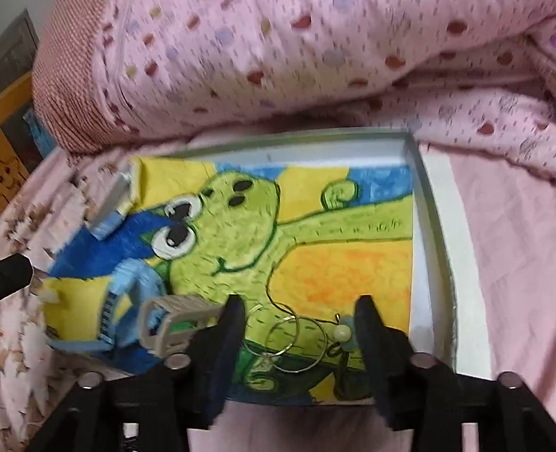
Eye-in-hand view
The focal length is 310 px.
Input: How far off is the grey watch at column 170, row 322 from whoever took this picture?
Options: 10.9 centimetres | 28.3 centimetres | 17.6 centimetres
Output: 17.6 centimetres
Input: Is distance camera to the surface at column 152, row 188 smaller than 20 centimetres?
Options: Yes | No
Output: No
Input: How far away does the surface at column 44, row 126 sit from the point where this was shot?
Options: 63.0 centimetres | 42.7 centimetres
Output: 42.7 centimetres
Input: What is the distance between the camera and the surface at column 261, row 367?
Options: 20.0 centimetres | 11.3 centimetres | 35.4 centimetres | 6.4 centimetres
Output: 20.0 centimetres
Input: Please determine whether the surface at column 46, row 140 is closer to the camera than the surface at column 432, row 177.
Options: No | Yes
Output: No
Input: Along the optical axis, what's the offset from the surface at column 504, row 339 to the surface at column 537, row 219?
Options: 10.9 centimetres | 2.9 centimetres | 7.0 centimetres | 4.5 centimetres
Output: 4.5 centimetres
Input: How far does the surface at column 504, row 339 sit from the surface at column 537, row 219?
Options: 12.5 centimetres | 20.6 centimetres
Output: 12.5 centimetres
